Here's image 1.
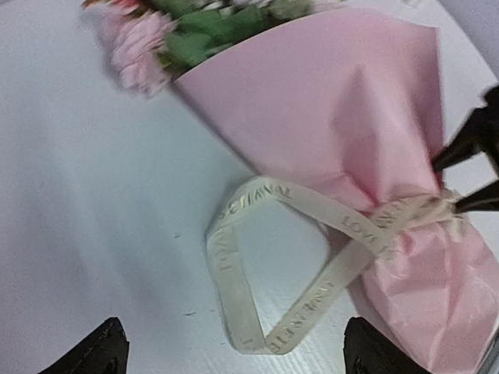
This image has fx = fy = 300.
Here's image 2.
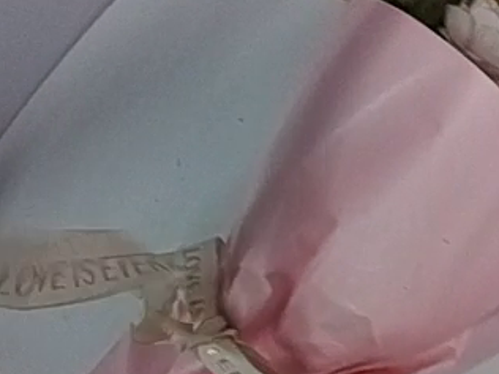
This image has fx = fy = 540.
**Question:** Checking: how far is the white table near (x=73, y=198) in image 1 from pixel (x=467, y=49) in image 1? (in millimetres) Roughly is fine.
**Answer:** The 3D distance between the white table near (x=73, y=198) in image 1 and pixel (x=467, y=49) in image 1 comes to 699 millimetres.

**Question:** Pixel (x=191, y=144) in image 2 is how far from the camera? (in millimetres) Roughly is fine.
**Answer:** The z-distance from the camera to pixel (x=191, y=144) in image 2 is 426 millimetres.

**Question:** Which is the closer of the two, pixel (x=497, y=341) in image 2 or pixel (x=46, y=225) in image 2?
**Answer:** Between pixel (x=497, y=341) in image 2 and pixel (x=46, y=225) in image 2, the lens is nearest to pixel (x=497, y=341) in image 2.

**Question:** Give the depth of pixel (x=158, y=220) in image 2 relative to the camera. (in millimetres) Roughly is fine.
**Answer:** The range from the camera to pixel (x=158, y=220) in image 2 is 410 millimetres.

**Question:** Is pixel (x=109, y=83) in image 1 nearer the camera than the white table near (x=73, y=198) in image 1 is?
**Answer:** nope

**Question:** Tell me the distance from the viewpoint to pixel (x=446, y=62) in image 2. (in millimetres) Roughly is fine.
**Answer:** The camera sees pixel (x=446, y=62) in image 2 at a depth of 201 millimetres.

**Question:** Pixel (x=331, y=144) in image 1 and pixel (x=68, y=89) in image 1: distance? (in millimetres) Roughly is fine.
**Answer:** In the real scene, pixel (x=331, y=144) in image 1 and pixel (x=68, y=89) in image 1 are separated by 236 millimetres, point to point.

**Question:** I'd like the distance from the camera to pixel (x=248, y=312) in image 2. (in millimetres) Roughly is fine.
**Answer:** Pixel (x=248, y=312) in image 2 lies at roughly 272 millimetres from the camera.

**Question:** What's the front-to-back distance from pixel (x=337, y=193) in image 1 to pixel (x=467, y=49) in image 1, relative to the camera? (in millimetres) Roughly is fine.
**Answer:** The distance from the camera to pixel (x=467, y=49) in image 1 exceeds that to pixel (x=337, y=193) in image 1 by 207 millimetres.

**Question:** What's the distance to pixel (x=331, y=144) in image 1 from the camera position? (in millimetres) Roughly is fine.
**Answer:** The depth at pixel (x=331, y=144) in image 1 is 231 millimetres.

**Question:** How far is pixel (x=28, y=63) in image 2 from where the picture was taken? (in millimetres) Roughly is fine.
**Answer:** Pixel (x=28, y=63) in image 2 lies at roughly 653 millimetres from the camera.

